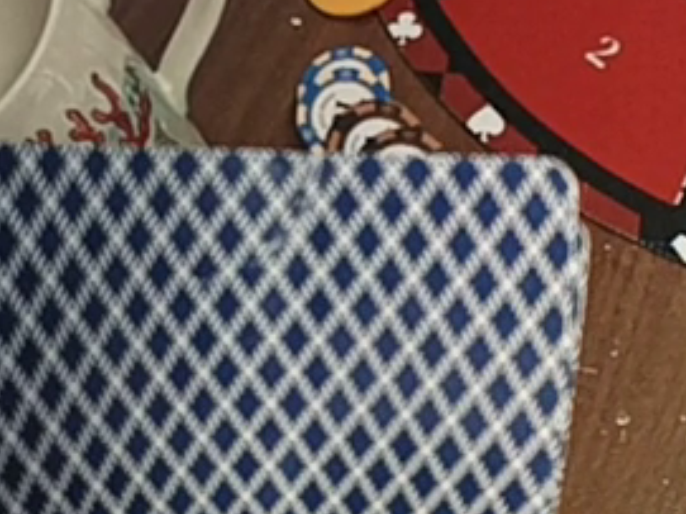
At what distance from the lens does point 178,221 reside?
0.205 feet

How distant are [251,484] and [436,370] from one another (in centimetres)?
1.8

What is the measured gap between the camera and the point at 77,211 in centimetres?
6.1

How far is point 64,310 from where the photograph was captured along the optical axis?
62mm

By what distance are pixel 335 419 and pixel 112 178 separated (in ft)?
0.085

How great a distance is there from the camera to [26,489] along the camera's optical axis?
0.065 meters

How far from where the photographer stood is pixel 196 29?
30.8 cm

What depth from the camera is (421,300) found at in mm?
67

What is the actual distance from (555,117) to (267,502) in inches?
11.11

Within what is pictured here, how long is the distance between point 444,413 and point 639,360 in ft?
0.795

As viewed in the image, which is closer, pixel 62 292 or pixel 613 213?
pixel 62 292

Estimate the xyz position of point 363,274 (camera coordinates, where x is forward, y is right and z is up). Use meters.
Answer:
(0.066, 0.002, -0.001)

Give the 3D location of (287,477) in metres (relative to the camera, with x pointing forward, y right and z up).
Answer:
(0.068, -0.004, -0.018)

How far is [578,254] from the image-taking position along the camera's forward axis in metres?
0.069

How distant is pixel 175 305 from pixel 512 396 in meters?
0.028

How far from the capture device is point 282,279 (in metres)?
0.065

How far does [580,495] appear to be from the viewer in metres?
0.282

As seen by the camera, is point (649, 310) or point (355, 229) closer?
point (355, 229)

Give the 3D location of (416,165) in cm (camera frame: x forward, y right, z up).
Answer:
(6.5, 0.6, 0.7)

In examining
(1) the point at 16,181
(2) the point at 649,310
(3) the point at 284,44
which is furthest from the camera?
(3) the point at 284,44

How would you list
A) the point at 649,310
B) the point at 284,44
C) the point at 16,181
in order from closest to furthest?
the point at 16,181 < the point at 649,310 < the point at 284,44

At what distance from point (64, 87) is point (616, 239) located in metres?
0.201
